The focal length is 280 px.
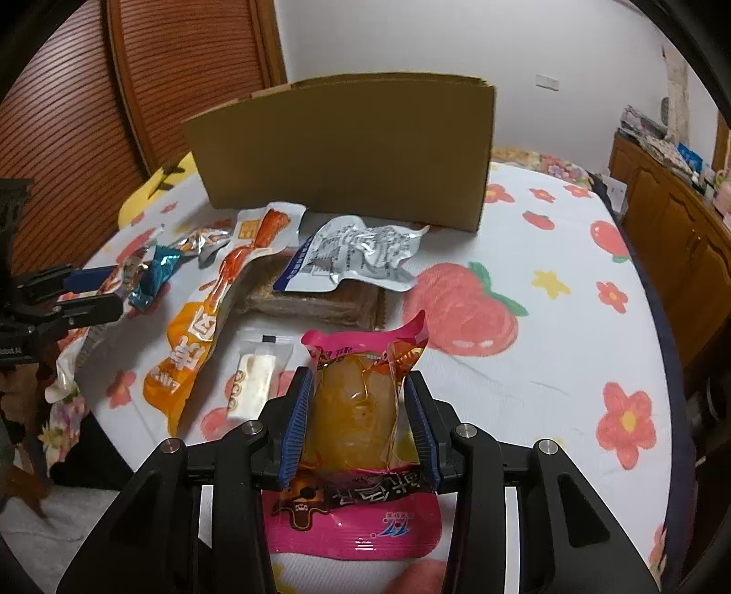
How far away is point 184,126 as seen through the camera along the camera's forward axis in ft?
0.704

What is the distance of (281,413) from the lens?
0.082 meters

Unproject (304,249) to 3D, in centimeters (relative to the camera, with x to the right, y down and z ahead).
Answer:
(-3.5, -3.5, 17.9)

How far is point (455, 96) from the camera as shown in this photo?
13.8 centimetres

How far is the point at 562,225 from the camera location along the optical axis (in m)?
0.219

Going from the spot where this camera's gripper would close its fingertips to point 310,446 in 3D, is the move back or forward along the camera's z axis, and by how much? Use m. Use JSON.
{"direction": "back", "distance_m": 0.041}

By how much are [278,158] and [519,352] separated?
0.791 feet

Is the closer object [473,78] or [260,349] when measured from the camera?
[260,349]

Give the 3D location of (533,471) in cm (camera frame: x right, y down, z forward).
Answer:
(4.7, 4.6, 5.5)

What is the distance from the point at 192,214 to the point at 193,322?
0.763ft

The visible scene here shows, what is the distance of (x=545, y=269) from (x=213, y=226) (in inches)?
12.66

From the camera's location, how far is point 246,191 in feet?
0.872

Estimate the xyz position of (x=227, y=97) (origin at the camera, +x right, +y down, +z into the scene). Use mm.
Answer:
(-519, -812, 804)

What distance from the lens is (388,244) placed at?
0.484ft

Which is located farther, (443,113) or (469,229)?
(469,229)

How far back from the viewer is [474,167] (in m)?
0.173

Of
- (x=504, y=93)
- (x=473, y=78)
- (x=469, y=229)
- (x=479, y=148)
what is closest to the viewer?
(x=479, y=148)

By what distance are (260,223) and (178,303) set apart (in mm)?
95

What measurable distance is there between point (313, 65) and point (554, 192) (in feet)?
7.239

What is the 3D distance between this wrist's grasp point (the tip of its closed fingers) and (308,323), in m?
0.057

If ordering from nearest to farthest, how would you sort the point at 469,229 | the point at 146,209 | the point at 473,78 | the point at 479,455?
the point at 479,455 < the point at 469,229 < the point at 473,78 < the point at 146,209

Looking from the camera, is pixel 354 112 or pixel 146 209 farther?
pixel 146 209

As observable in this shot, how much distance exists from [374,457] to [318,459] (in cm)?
1.9

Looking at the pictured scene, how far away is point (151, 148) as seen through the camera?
0.603 metres

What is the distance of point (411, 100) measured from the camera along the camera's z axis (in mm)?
151

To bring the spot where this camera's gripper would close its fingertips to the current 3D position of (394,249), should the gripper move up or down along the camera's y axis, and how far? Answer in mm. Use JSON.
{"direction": "up", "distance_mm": 64}

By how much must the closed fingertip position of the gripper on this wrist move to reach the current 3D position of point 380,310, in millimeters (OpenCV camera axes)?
(11, -32, 26)
